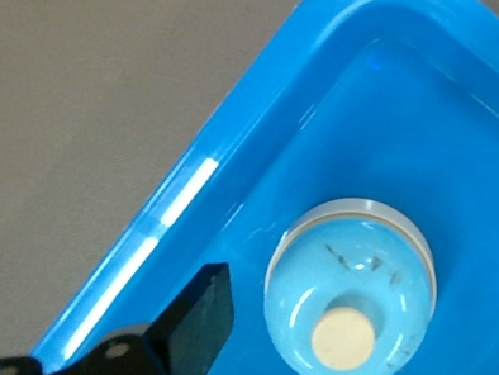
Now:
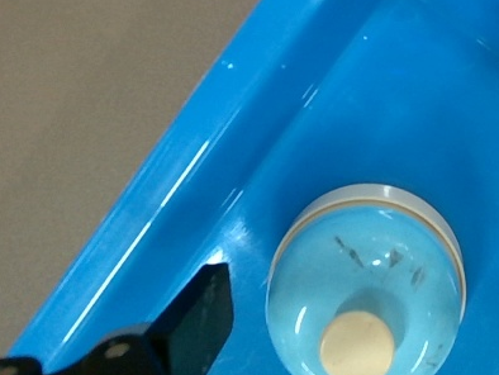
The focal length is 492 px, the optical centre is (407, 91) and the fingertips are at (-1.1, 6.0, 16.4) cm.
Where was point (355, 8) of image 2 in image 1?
[346, 49]
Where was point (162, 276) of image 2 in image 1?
[171, 278]
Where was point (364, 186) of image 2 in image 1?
[349, 201]
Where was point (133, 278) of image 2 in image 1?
[149, 279]
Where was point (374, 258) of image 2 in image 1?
[358, 263]
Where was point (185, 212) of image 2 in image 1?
[195, 222]
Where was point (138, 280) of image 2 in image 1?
[151, 281]
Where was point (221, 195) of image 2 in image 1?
[225, 208]
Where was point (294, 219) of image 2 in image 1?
[289, 229]
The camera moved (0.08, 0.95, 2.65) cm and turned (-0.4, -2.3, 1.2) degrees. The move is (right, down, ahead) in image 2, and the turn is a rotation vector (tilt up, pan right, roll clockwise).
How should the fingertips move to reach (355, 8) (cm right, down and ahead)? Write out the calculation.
In image 1: (346, 49)
Lens distortion: small
Corrected for the turn = (346, 49) rotated by (0.4, 2.3, -1.2) degrees = (365, 47)
Disparity in y = 47 - 8 = 39 px
Pixels from centre = 47 - 91 = -44 px
Depth = (focal length * move down - pixels from centre * move ahead) / disparity = (492 * 0.95 - (-44) * 2.65) / 39 = (467.4 - (-116.6)) / 39 = 584 / 39 = 15.0 cm
Right of the camera = (x - centre x) * depth / focal length = (355 - 407) * 15.0 / 492 = -1.6 cm
Down from the camera = (y - centre y) * depth / focal length = (8 - 91) * 15.0 / 492 = -2.5 cm
Offset = (right, down, depth) - fingertips = (-1.6, -2.5, 15.0) - (-1.1, 6.0, 16.4) = (-0.5, -8.5, -1.4) cm
Would closing now pinch that exact spot? no
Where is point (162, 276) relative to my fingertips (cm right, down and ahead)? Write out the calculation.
In image 1: (171, 278)
Lens distortion: small
Corrected for the turn = (171, 278) rotated by (0.4, 2.3, -1.2) degrees = (199, 275)
Disparity in x = 199 - 162 = 37 px
Pixels from centre = 199 - 407 = -208 px
Depth = (focal length * move right - pixels from centre * move ahead) / disparity = (492 * 0.08 - (-208) * 2.65) / 37 = (39.36 - (-551.2)) / 37 = 590.56 / 37 = 16.0 cm
Right of the camera = (x - centre x) * depth / focal length = (162 - 407) * 16.0 / 492 = -8.0 cm
Down from the camera = (y - centre y) * depth / focal length = (276 - 91) * 16.0 / 492 = 6.0 cm
Offset = (right, down, depth) - fingertips = (-8.0, 6.0, 16.0) - (-1.1, 6.0, 16.4) = (-6.9, 0.0, -0.4) cm
Would closing now pinch that exact spot? no
